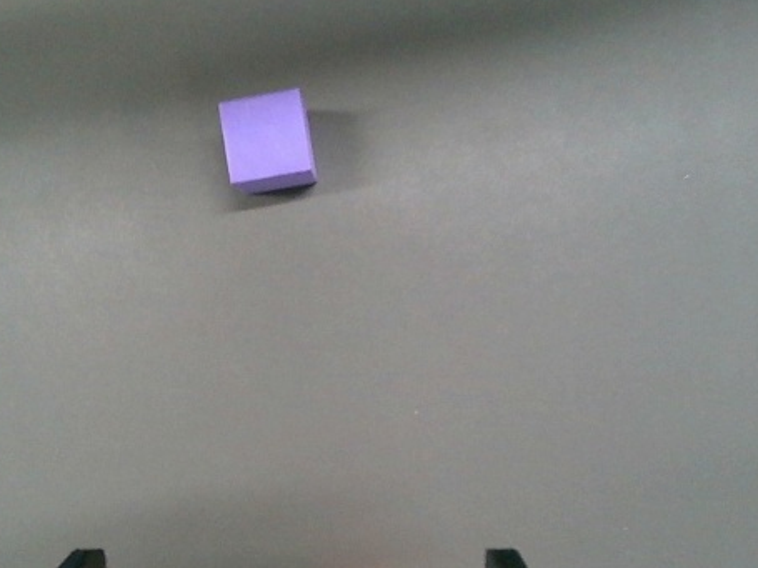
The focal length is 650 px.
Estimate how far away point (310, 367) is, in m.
0.563
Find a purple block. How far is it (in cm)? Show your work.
Location: (264, 125)
Edge pixels: (260, 96), (275, 188)
Apparent span = sqrt((275 - 260)^2 + (188 - 96)^2) = 93 px
Real span: about 7.2 cm
Depth = focal length * real span / apparent span = 650 * 7.2 / 93 = 50.3 cm
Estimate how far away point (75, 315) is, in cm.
57.1
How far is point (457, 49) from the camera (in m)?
0.537
